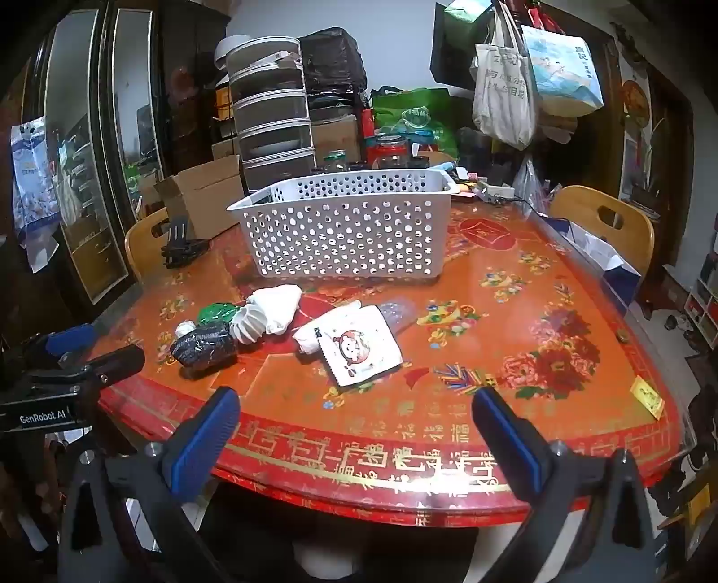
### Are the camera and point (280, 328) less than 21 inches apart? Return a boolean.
True

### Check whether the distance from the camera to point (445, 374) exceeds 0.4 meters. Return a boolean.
False

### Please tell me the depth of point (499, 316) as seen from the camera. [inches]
It's about 11.3 inches away.

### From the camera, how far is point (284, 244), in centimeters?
35.0 centimeters from the camera.

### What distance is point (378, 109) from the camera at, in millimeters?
Approximately 1071 millimeters.

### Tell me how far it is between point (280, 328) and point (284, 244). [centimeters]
I get 12.6 centimeters.

